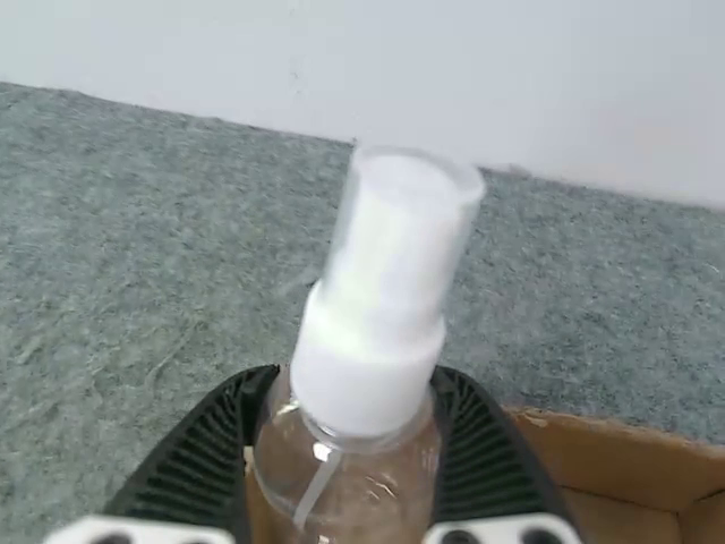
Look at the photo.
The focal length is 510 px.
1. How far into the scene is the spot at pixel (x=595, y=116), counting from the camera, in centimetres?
Around 42.4 centimetres.
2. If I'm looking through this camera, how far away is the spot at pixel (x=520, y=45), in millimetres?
It's about 390 millimetres away.
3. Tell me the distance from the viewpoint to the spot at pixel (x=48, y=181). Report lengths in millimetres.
421 millimetres or so.
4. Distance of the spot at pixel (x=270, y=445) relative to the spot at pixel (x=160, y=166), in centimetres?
approx 38.3 centimetres
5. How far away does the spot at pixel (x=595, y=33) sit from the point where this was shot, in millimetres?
Roughly 374 millimetres.
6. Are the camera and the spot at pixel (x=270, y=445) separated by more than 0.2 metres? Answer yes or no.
No.
